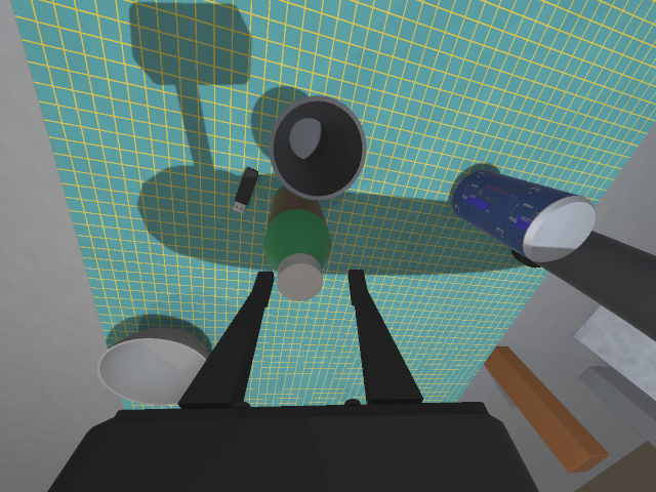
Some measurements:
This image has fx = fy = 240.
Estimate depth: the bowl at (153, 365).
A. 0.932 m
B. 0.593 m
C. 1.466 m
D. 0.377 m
D. 0.377 m
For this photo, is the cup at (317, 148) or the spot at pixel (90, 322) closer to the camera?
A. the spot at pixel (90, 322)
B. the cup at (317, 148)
B. the cup at (317, 148)
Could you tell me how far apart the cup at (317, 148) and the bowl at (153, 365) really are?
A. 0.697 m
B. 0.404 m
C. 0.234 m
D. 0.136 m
B. 0.404 m
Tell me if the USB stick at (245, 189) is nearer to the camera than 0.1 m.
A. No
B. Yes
A. No
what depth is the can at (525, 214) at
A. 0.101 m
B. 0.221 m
B. 0.221 m
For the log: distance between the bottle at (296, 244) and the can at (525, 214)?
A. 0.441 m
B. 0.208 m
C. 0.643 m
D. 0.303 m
B. 0.208 m
